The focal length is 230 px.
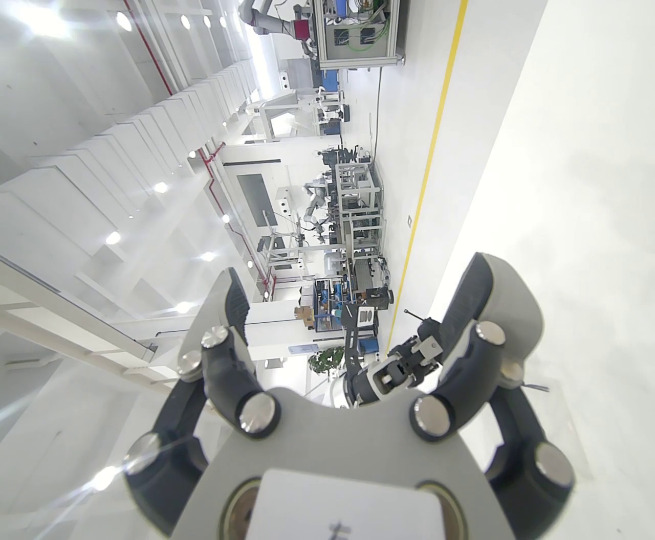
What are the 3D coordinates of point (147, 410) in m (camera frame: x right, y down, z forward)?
(-4.680, 3.693, 5.340)

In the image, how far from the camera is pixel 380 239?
15.152 ft

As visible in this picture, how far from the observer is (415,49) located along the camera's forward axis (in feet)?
7.35

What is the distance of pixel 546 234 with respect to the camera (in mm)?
250

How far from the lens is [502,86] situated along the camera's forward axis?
3.887 feet

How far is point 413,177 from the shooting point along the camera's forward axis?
100.86 inches

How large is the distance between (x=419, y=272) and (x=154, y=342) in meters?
5.81

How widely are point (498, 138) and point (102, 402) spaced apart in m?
7.27

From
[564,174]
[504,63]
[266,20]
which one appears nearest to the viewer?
[564,174]

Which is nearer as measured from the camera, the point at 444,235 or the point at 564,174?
the point at 564,174

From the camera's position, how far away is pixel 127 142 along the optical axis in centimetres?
452.3

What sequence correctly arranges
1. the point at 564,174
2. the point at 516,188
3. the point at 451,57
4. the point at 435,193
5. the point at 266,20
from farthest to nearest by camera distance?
the point at 266,20 → the point at 435,193 → the point at 451,57 → the point at 516,188 → the point at 564,174

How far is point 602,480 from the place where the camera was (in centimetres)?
20.7

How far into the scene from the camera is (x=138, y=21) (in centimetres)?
468.4

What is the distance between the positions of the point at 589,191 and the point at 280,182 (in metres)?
8.10

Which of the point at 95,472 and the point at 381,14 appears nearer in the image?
the point at 381,14

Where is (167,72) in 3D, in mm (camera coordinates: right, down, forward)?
(-4347, -4341, 5496)

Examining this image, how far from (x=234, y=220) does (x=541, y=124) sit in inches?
338.45

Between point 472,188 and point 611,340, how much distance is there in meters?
1.53

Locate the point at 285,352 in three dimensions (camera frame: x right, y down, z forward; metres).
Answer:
(-1.693, 2.721, 6.188)

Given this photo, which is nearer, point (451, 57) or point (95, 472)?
point (451, 57)

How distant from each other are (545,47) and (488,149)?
1.32 metres

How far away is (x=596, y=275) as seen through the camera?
20.4 cm
